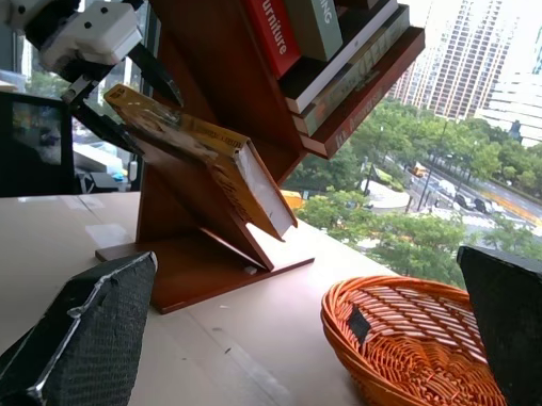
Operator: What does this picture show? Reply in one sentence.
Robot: A robot's gripper faces a tilted brown wooden bookshelf holding several books, with an orange wicker basket nearby and another robot arm reaching in at the upper left.
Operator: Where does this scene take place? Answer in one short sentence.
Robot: It is a white tabletop beside a window overlooking trees, a road and tall buildings.
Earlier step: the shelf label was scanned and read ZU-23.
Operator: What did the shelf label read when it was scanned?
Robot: It read ZU-23.
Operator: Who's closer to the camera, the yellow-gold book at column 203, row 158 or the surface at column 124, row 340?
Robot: the surface at column 124, row 340
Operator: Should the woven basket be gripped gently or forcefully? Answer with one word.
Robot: Gently
